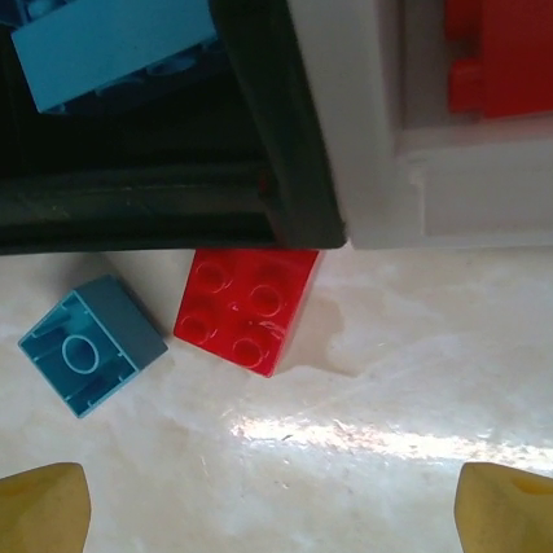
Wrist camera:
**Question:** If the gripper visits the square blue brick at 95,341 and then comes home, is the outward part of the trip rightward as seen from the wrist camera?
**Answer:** no

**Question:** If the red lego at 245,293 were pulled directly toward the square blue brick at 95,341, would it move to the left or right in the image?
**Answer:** left

